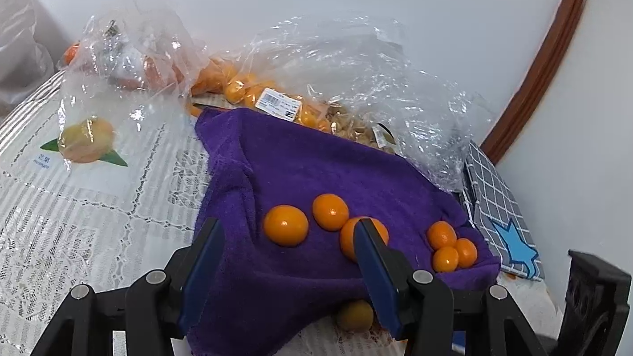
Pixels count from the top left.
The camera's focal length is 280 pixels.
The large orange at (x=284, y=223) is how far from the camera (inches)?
Roughly 7.8 inches.

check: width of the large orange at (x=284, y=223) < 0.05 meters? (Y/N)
Y.

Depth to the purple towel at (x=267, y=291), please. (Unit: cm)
Roughly 13.9 centimeters.

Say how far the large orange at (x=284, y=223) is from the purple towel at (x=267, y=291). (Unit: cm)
Roughly 6.5 centimeters.

